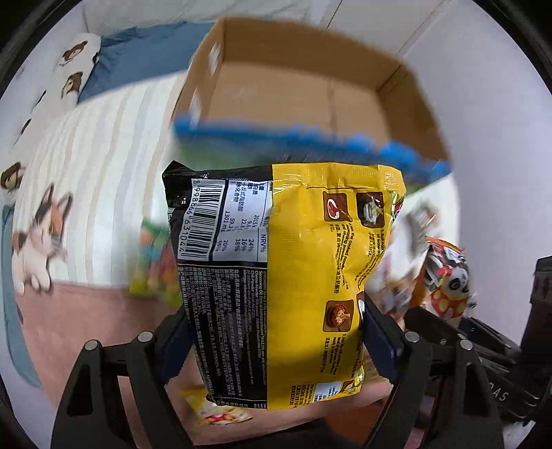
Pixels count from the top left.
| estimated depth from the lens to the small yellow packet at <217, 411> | 0.175 meters. |
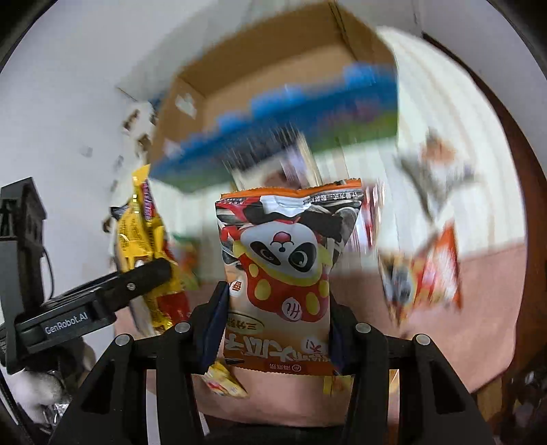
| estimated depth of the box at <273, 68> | 0.290 meters. |
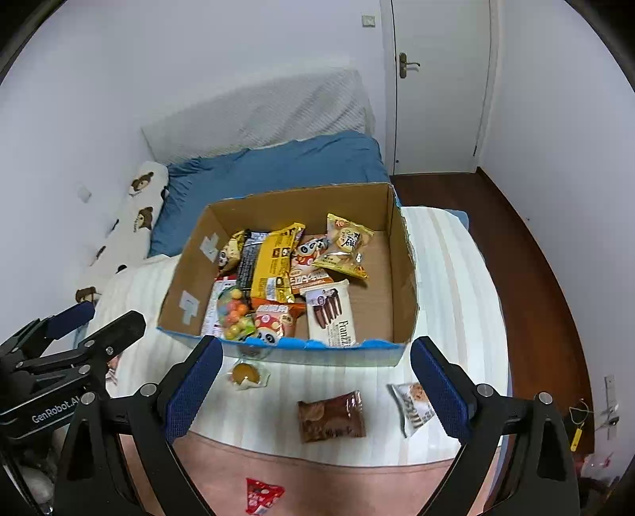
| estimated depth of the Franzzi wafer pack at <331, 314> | 0.341 meters. |
